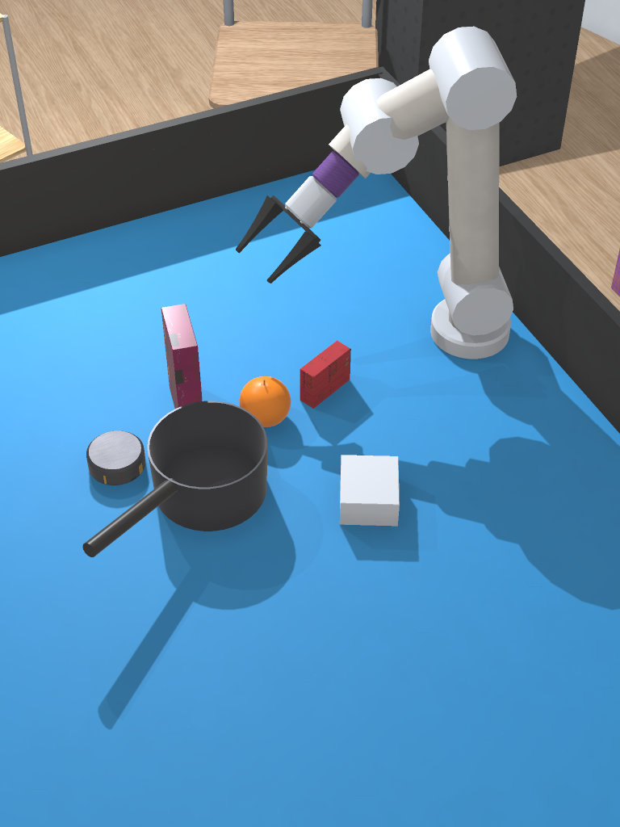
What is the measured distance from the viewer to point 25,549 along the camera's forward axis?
181.2 centimetres

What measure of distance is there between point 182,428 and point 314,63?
1808mm

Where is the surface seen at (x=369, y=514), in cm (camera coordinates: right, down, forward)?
(8.4, 14.4, 182.6)

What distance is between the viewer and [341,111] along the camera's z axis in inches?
76.35

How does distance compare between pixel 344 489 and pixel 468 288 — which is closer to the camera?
pixel 344 489

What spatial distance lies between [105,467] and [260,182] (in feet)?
2.519

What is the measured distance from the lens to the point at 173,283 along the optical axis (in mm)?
2215

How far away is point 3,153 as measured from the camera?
2.828m

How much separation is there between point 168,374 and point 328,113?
2.170 ft

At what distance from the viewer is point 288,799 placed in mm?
1549

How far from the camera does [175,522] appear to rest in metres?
1.845

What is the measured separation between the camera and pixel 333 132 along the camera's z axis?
2.406 m

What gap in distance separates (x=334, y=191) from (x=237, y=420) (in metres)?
0.369

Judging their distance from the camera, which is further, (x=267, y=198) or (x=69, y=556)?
(x=267, y=198)

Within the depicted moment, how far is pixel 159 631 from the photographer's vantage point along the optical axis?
1717 millimetres

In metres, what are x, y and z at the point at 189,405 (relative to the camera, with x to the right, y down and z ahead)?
(-0.176, -0.011, 1.878)

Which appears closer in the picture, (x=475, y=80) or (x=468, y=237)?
(x=475, y=80)
